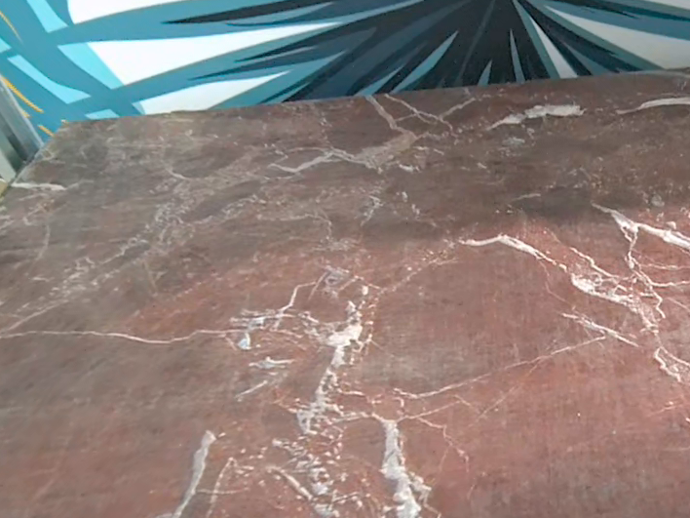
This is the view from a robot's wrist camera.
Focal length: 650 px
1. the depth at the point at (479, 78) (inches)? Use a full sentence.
The point at (479, 78) is at a depth of 17.1 in.
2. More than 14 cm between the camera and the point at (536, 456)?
Yep.
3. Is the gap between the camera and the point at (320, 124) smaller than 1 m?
Yep.
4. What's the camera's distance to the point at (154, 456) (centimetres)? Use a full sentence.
The camera sees the point at (154, 456) at a depth of 26.0 cm.
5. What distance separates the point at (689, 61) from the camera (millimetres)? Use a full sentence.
The z-distance from the camera to the point at (689, 61) is 395 mm.
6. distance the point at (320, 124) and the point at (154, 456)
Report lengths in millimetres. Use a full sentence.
As the crow flies, the point at (320, 124) to the point at (154, 456) is 215 mm.
